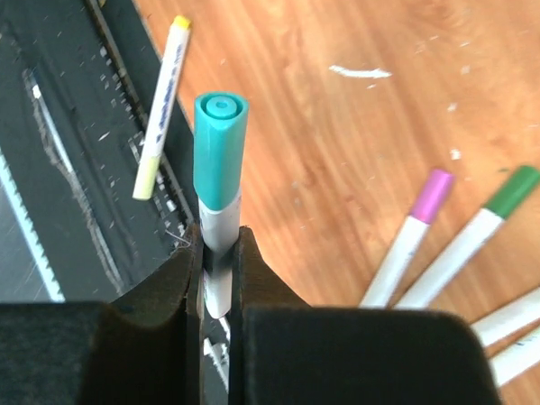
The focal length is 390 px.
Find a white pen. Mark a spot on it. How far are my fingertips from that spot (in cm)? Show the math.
Where the fingertips would meet: at (223, 237), depth: about 14.9 cm
White pen: at (174, 52), depth: about 25.1 cm
Forward = object depth - fingertip depth = 25.1 - 14.9 = 10.2 cm
Right of the fingertips: about -3.6 cm
Down from the fingertips: about -10.6 cm
Distance = sqrt(forward^2 + right^2 + down^2) = sqrt(10.2^2 + (-3.6)^2 + (-10.6)^2) = 15.1 cm
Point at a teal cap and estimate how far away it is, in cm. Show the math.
Location: (219, 106)
Edge pixels: (193, 150), (242, 152)
Size in the image = sqrt((242 - 193)^2 + (152 - 150)^2) = 49 px
Actual size: about 1.1 cm
Depth = focal length * actual size / size in the image = 390 * 1.1 / 49 = 8.8 cm
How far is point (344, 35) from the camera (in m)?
0.23
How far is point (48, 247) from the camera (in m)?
0.30
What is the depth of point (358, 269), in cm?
23.7
